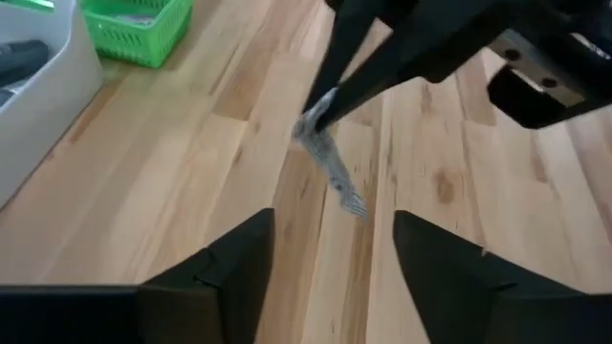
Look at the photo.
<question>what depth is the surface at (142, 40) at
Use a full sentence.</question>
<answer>The z-distance from the camera to the surface at (142, 40) is 0.29 meters.</answer>
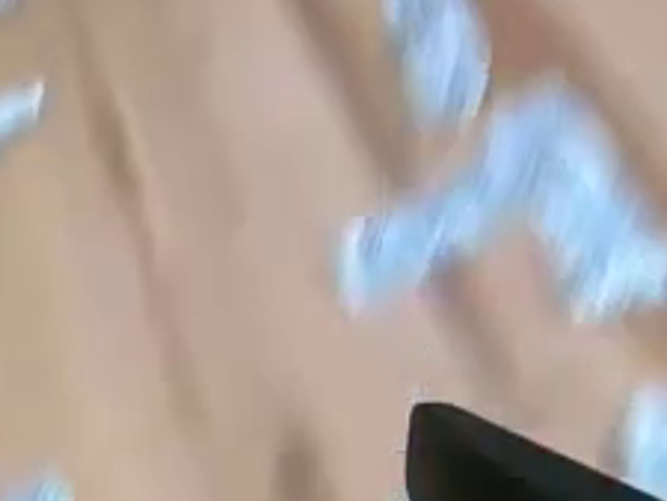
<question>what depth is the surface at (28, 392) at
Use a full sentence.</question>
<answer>The z-distance from the camera to the surface at (28, 392) is 0.37 meters.</answer>
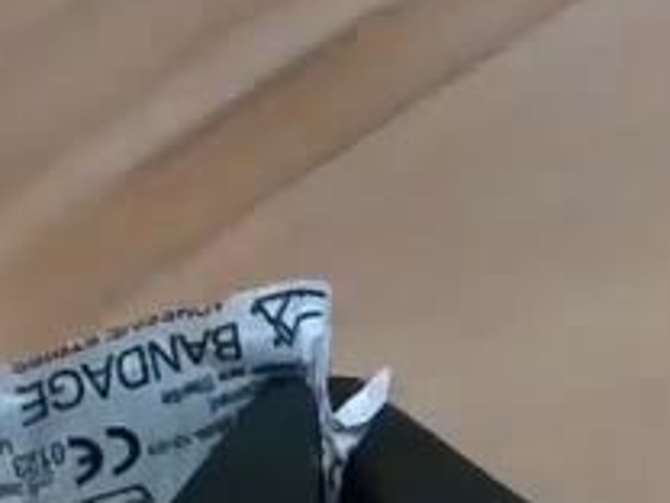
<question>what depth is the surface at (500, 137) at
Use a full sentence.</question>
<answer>The z-distance from the camera to the surface at (500, 137) is 0.12 meters.</answer>
